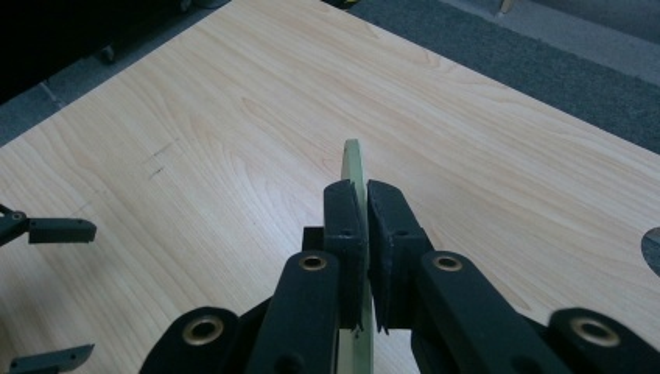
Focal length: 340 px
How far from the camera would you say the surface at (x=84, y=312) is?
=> The surface at (x=84, y=312) sits about 26.5 cm away.
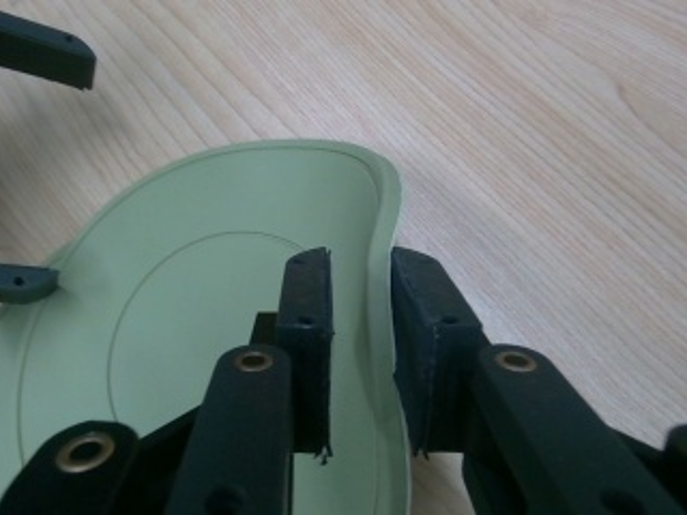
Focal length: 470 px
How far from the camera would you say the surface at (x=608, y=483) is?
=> The surface at (x=608, y=483) sits about 4.9 cm away.
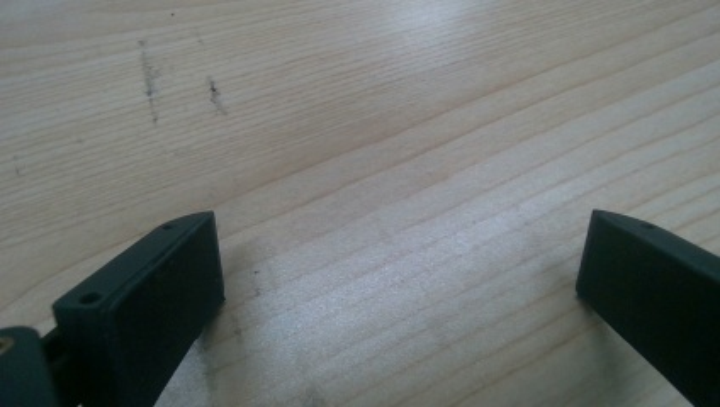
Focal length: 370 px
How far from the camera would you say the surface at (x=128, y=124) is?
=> The surface at (x=128, y=124) sits about 12.1 cm away.
